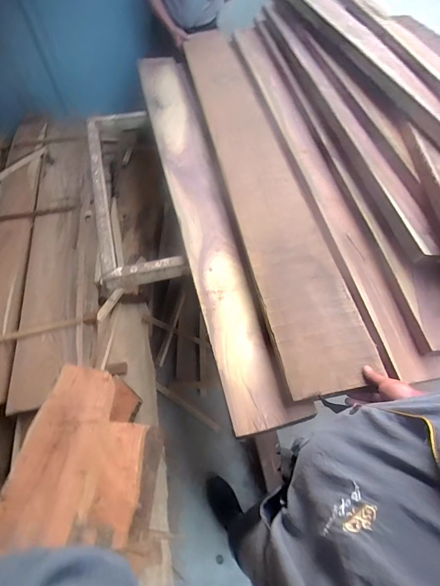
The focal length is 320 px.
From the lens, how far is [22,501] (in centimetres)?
73.3

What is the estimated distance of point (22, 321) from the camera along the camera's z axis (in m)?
1.30

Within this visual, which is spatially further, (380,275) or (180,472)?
(180,472)

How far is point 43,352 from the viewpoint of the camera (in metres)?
1.23

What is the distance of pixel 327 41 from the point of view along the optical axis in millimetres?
1452

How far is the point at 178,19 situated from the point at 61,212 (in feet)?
4.21

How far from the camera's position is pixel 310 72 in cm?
134.7

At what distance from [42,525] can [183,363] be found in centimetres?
89.2

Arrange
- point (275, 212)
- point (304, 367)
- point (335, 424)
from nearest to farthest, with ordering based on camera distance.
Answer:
1. point (335, 424)
2. point (304, 367)
3. point (275, 212)

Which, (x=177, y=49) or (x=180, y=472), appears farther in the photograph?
(x=177, y=49)

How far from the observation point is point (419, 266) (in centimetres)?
81.0

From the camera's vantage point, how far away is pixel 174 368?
1.56 meters

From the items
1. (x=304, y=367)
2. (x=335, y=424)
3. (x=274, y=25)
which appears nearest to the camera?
(x=335, y=424)

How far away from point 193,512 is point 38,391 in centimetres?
77.6

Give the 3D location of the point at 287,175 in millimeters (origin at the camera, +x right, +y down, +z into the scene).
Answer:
(238, -412, 1132)

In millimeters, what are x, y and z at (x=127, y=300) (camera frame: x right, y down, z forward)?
(-451, 36, 1565)

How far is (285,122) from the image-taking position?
4.550 ft

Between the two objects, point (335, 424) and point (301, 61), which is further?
point (301, 61)

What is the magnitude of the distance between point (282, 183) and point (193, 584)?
1468 millimetres

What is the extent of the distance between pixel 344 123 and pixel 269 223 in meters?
0.52

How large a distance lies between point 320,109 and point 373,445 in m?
1.27

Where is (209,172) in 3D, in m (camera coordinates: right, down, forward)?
(-0.044, -0.482, 1.284)

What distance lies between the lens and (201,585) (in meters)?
1.17
